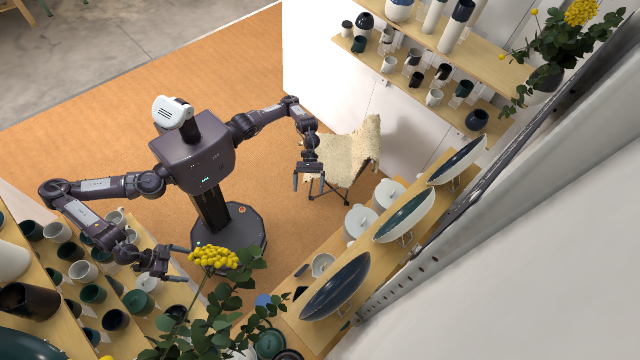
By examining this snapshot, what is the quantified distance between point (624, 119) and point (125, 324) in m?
1.33

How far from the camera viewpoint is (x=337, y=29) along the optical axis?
233.9 centimetres

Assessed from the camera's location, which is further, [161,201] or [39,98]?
[39,98]

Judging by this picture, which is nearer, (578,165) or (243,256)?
(578,165)

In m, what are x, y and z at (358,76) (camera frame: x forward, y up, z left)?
(2.469, 0.785, -0.292)

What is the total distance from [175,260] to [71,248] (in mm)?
1070

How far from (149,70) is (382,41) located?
264.4 cm

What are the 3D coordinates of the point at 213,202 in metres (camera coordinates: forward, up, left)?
(1.979, -0.137, 0.647)

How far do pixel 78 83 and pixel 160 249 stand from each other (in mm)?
2962

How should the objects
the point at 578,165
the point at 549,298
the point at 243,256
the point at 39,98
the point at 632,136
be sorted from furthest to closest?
the point at 39,98 > the point at 243,256 > the point at 578,165 > the point at 632,136 > the point at 549,298

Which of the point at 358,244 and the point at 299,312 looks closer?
the point at 299,312

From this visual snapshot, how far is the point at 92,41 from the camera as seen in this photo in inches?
138.84

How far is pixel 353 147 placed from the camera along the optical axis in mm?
2514

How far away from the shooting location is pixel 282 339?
152.2 centimetres

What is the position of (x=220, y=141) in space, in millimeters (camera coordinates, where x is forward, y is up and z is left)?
(1317, 156, 402)

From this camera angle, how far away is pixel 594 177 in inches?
10.59

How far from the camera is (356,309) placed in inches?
44.46

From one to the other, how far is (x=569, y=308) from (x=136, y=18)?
4.69m

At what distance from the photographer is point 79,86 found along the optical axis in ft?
10.46

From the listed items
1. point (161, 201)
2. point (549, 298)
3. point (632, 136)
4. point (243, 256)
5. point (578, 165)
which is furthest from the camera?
point (161, 201)

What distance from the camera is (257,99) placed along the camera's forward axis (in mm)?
3298

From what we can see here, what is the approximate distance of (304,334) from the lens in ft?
3.53

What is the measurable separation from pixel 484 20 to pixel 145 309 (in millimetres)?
2061
